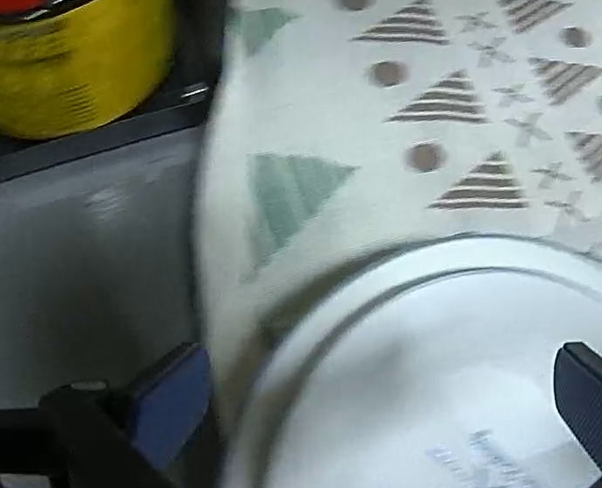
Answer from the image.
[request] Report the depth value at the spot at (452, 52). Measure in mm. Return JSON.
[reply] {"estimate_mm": 313}
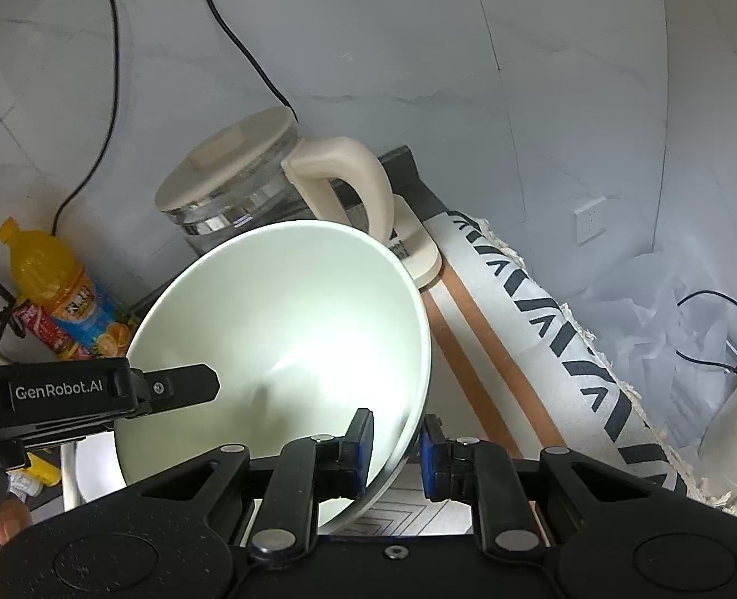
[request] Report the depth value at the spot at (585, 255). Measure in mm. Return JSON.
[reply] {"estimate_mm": 797}
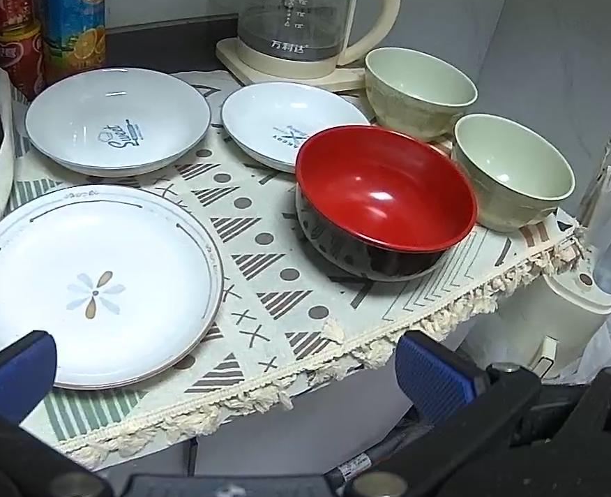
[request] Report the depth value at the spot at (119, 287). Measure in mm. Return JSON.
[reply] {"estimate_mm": 399}
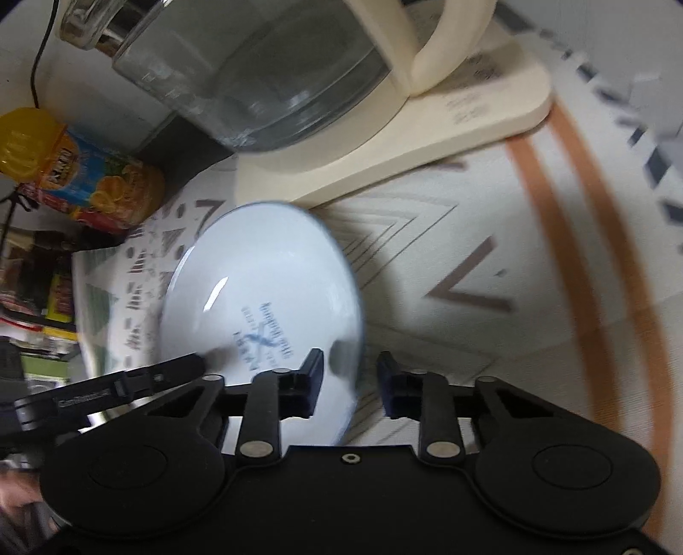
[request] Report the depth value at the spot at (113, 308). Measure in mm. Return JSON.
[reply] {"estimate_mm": 341}
